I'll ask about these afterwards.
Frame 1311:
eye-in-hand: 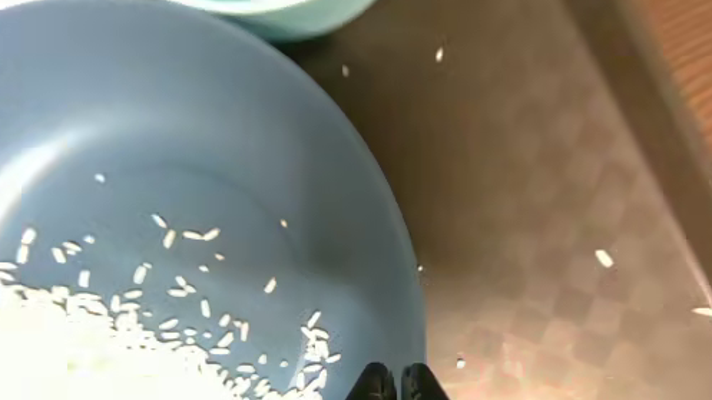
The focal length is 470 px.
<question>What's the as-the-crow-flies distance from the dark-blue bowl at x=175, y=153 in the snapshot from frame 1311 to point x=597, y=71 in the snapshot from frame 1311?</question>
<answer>Approx. 164mm</answer>
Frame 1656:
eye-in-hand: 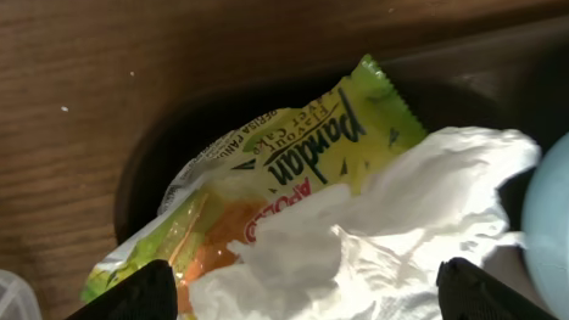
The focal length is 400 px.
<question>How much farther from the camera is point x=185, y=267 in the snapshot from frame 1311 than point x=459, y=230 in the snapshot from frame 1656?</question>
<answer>46mm</answer>
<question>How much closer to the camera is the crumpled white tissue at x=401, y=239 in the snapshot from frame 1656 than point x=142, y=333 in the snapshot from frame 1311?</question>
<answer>50mm</answer>
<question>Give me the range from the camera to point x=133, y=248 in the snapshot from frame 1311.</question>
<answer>Approx. 184mm</answer>
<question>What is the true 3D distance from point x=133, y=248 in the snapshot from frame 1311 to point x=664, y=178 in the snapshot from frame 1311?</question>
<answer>Approx. 202mm</answer>
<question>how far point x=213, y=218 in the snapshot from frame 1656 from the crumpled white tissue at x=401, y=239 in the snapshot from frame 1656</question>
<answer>Approx. 65mm</answer>
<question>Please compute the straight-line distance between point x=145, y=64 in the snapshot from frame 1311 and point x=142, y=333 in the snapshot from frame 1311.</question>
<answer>Approx. 98mm</answer>
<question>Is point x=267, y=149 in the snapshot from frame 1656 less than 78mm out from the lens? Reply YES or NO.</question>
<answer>NO</answer>
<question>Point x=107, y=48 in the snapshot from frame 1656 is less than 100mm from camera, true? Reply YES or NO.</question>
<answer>NO</answer>
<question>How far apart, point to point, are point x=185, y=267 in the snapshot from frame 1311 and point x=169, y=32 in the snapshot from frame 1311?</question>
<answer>Approx. 83mm</answer>
